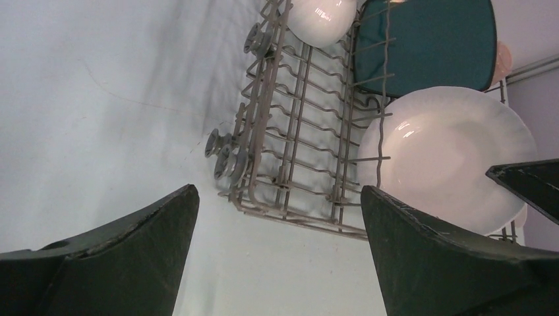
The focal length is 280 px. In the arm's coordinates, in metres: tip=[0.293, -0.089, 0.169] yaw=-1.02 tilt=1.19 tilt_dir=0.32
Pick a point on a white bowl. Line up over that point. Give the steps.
White bowl: at (455, 134)
Spot straight below the gripper: (198, 209)
Offset right in the image ≈ 0.259 m
Offset up in the image ≈ 0.087 m
Image right, in the arm's axes = (cos(yaw), sin(yaw)) = (cos(-1.02), sin(-1.02)) = (0.523, -0.852)
Image up, in the arm's axes = (-sin(yaw), cos(yaw)) = (0.852, 0.523)
Move = offset right · image right + offset up · image up = 0.259 · (0.523, -0.852) + 0.087 · (0.852, 0.523) = (0.210, -0.175) m
Target = tip + move = (0.293, -0.089) + (0.210, -0.175) = (0.503, -0.264) m
Distance to move = √(0.210² + (-0.175)²) = 0.273 m
Lined up already (within 0.02 m)? 0.273 ≥ 0.02, so no
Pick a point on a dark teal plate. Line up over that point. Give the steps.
Dark teal plate: at (443, 29)
Spot straight below the gripper: (198, 209)
Offset right in the image ≈ 0.289 m
Offset up in the image ≈ 0.247 m
Image right, in the arm's axes = (cos(yaw), sin(yaw)) = (cos(-1.02), sin(-1.02)) = (0.523, -0.852)
Image up, in the arm's axes = (-sin(yaw), cos(yaw)) = (0.852, 0.523)
Move = offset right · image right + offset up · image up = 0.289 · (0.523, -0.852) + 0.247 · (0.852, 0.523) = (0.362, -0.117) m
Target = tip + move = (0.293, -0.089) + (0.362, -0.117) = (0.655, -0.206) m
Distance to move = √(0.362² + (-0.117)²) = 0.380 m
Lined up already (within 0.02 m)? 0.380 ≥ 0.02, so no
